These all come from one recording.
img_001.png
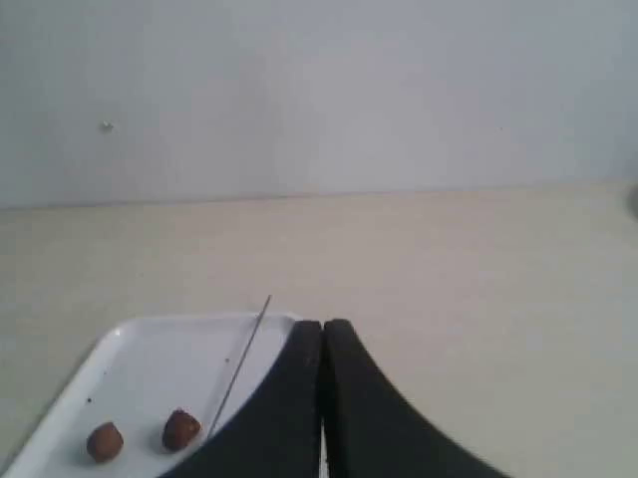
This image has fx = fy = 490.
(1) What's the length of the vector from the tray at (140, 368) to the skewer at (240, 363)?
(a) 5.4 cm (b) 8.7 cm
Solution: (b) 8.7 cm
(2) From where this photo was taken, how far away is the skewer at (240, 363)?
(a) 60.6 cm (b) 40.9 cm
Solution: (b) 40.9 cm
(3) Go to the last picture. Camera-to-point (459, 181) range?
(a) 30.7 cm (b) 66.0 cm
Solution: (b) 66.0 cm
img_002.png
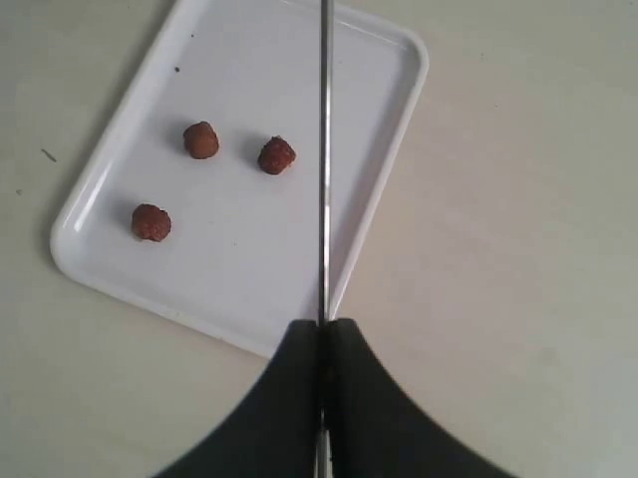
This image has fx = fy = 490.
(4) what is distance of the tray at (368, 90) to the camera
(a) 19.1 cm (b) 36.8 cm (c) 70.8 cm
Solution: (b) 36.8 cm
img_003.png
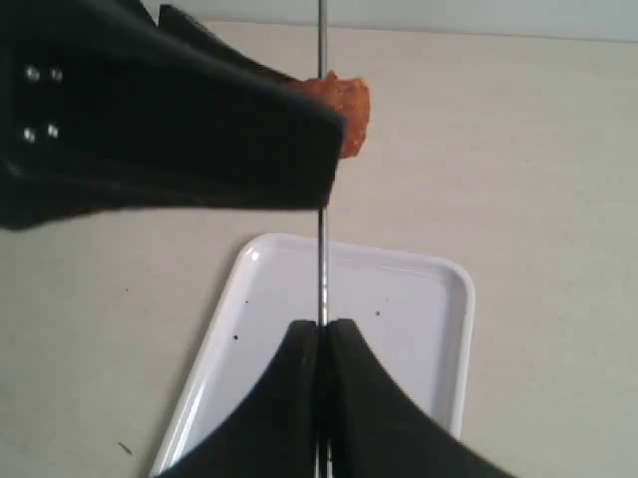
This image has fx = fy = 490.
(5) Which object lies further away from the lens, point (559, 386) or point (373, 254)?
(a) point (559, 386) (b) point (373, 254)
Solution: (b) point (373, 254)
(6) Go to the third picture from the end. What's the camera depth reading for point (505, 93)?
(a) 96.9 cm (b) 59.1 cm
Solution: (b) 59.1 cm
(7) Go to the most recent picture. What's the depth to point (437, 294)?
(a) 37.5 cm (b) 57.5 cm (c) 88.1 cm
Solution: (a) 37.5 cm
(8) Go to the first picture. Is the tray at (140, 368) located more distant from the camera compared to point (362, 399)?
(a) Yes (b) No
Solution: (a) Yes
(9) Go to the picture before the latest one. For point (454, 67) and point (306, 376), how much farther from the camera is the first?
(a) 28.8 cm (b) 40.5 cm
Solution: (a) 28.8 cm
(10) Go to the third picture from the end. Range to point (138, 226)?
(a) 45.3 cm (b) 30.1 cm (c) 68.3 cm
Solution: (c) 68.3 cm
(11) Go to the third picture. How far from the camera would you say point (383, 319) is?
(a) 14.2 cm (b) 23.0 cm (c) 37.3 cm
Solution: (c) 37.3 cm
